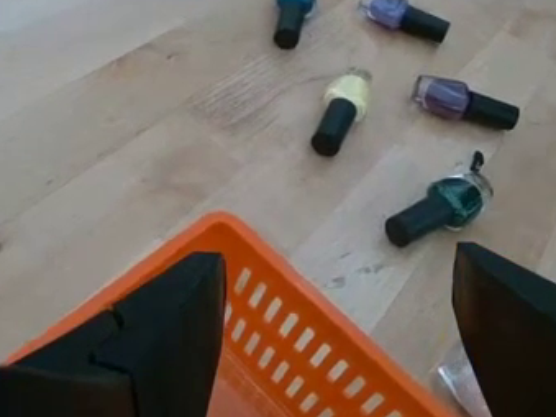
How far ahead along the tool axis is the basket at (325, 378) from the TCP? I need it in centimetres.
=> 4.3 centimetres
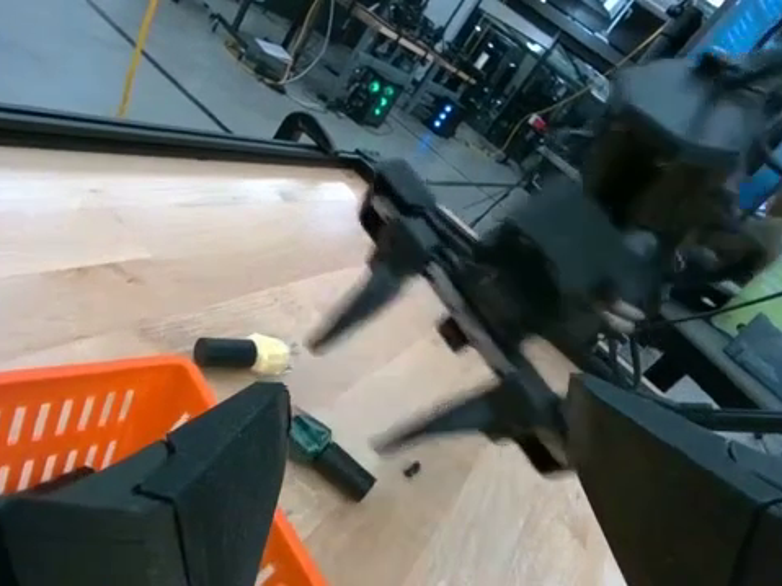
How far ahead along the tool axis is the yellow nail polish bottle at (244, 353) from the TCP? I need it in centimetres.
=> 16.8 centimetres
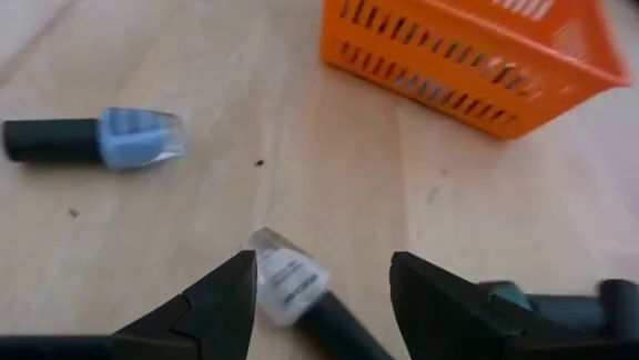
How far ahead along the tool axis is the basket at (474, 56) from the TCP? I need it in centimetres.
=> 9.2 centimetres
